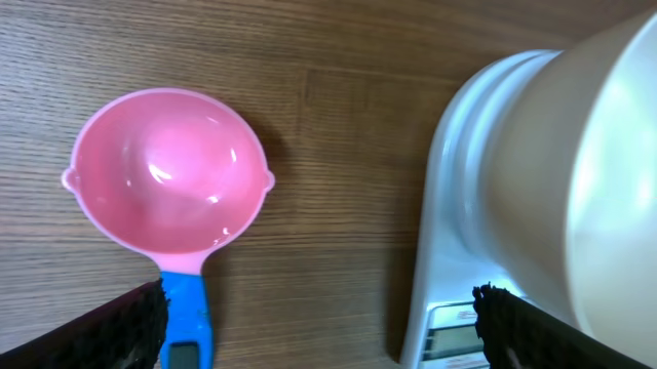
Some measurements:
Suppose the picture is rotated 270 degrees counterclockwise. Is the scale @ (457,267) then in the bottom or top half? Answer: bottom
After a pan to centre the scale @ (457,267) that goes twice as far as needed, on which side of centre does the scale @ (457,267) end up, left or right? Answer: left
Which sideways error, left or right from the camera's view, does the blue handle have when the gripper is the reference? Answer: left
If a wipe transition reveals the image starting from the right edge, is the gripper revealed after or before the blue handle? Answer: before
